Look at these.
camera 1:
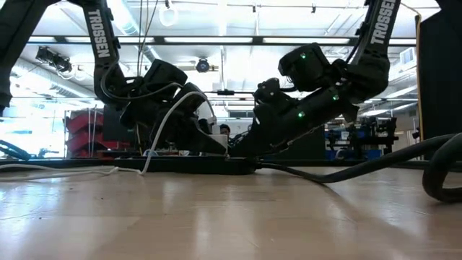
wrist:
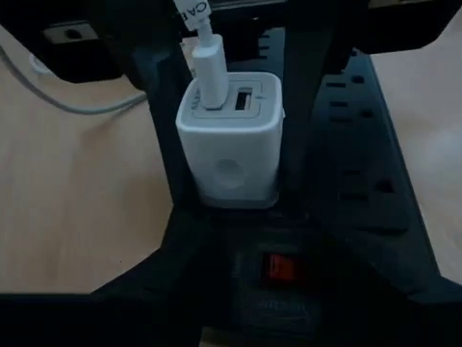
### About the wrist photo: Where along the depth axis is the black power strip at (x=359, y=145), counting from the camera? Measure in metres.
Roughly 0.129 m.

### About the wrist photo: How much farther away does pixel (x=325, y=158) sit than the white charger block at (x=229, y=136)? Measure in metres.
Roughly 0.039 m.

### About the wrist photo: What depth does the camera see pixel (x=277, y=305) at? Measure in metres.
Roughly 0.093 m.

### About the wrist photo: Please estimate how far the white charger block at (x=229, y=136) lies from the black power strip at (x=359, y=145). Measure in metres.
Roughly 0.069 m.

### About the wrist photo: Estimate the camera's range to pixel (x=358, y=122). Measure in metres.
Roughly 0.137 m.

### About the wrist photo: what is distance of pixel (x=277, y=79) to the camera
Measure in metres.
Roughly 0.096 m.

